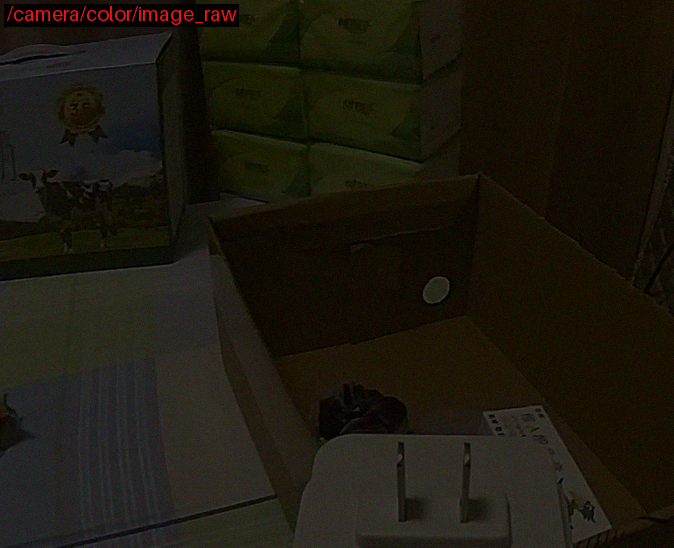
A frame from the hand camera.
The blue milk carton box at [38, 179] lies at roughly 0.637 m from the camera.
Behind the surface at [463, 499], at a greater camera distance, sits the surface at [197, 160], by 0.741 m.
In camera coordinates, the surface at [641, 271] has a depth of 0.977 m.
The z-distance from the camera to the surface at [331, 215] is 0.514 m.
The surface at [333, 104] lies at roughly 0.710 m from the camera.
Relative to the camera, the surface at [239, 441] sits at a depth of 0.483 m.
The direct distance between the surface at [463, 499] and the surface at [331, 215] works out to 0.391 m.
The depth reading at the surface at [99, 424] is 0.498 m.
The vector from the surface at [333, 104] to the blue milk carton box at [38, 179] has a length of 0.289 m.
